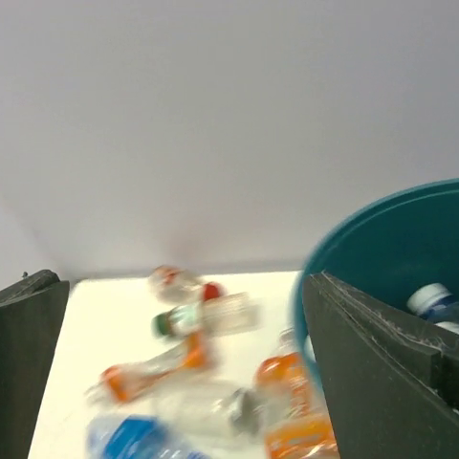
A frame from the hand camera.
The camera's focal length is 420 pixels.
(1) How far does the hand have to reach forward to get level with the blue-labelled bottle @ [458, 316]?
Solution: 0.106 m
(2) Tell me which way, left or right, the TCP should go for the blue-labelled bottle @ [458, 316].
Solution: right
